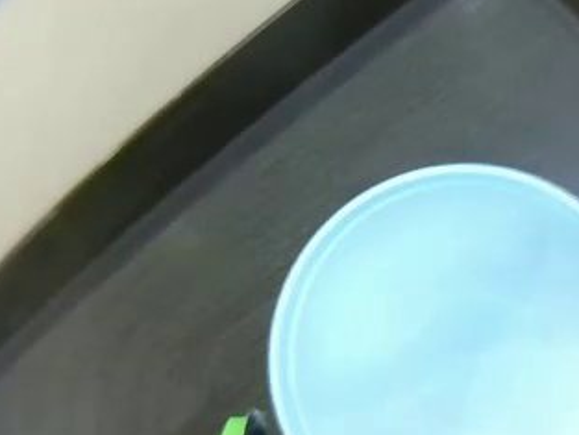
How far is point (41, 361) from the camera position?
0.299m

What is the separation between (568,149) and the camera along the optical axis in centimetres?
22.9

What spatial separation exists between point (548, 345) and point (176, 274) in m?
0.157

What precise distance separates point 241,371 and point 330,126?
0.102m

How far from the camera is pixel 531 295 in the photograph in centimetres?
17.9

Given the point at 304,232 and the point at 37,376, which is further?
the point at 37,376

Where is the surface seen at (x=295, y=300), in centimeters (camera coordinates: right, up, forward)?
(0.1, -2.5, 19.9)

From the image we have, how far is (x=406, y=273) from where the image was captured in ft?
0.627

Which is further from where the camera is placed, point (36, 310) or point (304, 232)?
point (36, 310)

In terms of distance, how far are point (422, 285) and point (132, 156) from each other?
0.450ft

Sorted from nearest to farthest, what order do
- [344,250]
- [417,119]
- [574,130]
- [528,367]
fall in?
[528,367], [344,250], [574,130], [417,119]

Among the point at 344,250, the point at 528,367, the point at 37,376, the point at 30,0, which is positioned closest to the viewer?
the point at 528,367

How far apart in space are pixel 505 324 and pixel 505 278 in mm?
13

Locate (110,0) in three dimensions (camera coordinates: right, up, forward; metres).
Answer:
(-0.092, 0.105, 0.317)

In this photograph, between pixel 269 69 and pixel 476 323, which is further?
pixel 269 69

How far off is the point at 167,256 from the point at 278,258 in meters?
0.050

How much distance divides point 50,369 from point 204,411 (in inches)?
3.27

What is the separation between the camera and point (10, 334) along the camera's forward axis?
30.7cm

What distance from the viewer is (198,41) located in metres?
0.294

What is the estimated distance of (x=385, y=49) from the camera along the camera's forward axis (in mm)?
260

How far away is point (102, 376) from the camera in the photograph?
28.5 cm

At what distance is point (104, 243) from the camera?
0.291 metres

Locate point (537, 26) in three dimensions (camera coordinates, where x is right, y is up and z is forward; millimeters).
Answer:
(94, 74, 239)
